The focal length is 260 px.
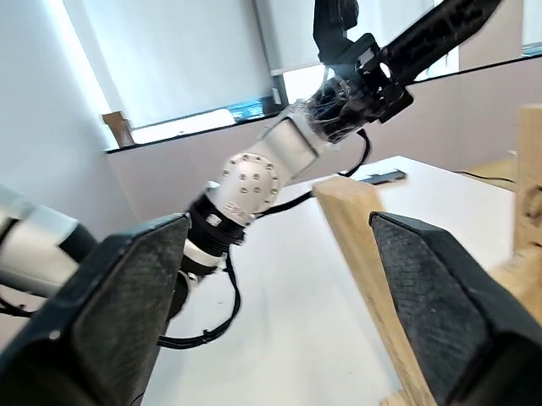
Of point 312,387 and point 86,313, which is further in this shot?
point 312,387

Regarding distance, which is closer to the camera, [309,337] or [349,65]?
[349,65]

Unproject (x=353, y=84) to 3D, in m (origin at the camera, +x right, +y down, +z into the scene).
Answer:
(0.060, -0.099, 0.200)

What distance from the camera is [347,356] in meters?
0.30

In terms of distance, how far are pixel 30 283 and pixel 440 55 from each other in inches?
14.00

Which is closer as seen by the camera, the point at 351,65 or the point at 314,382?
the point at 351,65

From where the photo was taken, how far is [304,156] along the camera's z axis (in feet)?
0.79

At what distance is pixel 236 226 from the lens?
0.25m

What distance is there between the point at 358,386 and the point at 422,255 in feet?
0.85

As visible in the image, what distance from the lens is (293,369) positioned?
0.30 m

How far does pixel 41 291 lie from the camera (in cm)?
21.8

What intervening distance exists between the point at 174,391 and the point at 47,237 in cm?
22.2

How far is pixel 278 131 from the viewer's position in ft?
0.78

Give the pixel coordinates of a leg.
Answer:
(364, 246)

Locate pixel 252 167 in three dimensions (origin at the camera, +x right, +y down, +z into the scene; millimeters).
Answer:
(-21, -42, 241)

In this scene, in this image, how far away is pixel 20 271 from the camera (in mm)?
207

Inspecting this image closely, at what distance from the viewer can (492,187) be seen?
594 millimetres

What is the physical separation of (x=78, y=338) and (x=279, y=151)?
0.21 m
